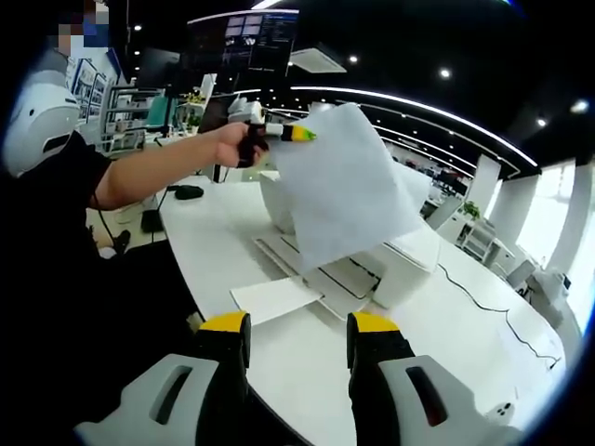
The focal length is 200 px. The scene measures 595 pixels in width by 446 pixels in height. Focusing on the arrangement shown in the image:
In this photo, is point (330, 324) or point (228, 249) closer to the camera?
point (330, 324)

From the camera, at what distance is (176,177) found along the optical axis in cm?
31.5

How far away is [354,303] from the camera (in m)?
0.323

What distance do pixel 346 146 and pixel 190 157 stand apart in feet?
0.973

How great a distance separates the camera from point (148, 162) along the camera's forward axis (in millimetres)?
274

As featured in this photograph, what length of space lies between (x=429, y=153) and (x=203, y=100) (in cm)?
595.2

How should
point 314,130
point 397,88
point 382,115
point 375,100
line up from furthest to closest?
point 382,115 > point 375,100 > point 397,88 > point 314,130

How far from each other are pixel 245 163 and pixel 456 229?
351.7 centimetres

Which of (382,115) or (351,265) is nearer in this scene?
(351,265)

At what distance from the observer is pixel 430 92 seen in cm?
243.7

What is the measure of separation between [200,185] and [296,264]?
0.539m

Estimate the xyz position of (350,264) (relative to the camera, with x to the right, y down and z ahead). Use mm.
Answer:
(115, 87, 421)

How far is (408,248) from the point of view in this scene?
0.862 feet

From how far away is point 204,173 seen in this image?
100.3 cm

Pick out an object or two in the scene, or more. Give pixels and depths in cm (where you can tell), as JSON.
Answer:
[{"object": "blank paper sheet", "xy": [349, 186]}, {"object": "white printer", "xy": [400, 269], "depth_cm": 25.7}, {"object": "white office table", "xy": [465, 325]}, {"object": "counter", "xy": [446, 334], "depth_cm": 28.7}]

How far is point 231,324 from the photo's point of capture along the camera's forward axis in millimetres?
86

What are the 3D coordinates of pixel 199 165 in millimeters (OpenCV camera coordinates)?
(-190, -114, 328)

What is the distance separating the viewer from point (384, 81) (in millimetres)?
2867
